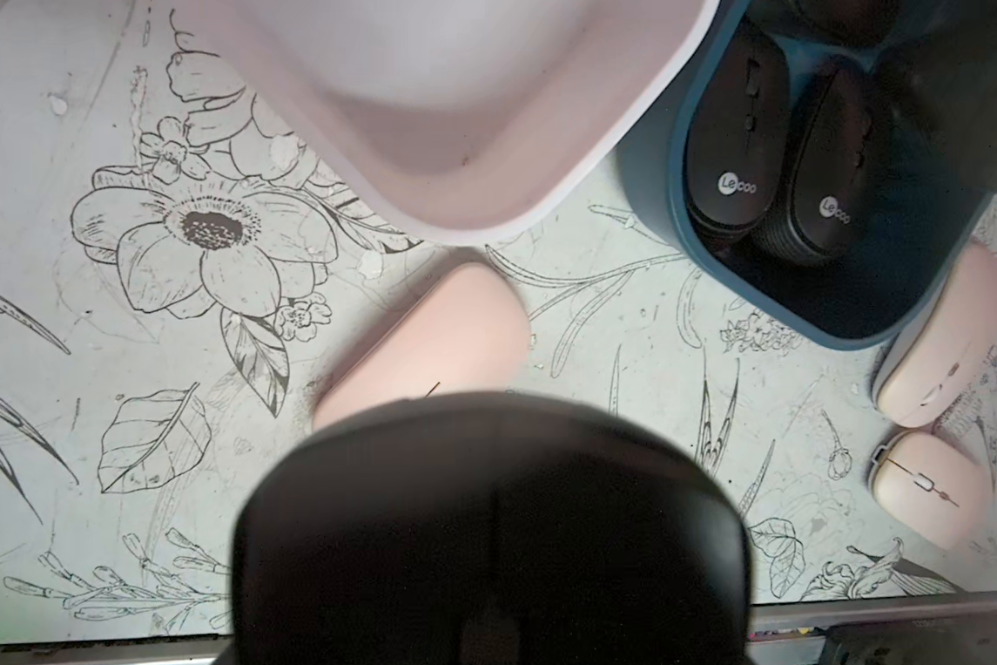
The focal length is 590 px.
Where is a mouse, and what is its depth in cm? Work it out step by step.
Pixel: (933, 487)
Edge pixels: (903, 524), (956, 446)
Size in pixels = √((956 - 903)² + (524 - 446)²) = 94 px
Real size ≈ 5.8 cm
Depth = focal length × real size / size in pixels = 590 × 5.8 / 94 = 36.4 cm
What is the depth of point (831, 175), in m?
0.29
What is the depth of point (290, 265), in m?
0.26
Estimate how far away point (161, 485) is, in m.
0.26
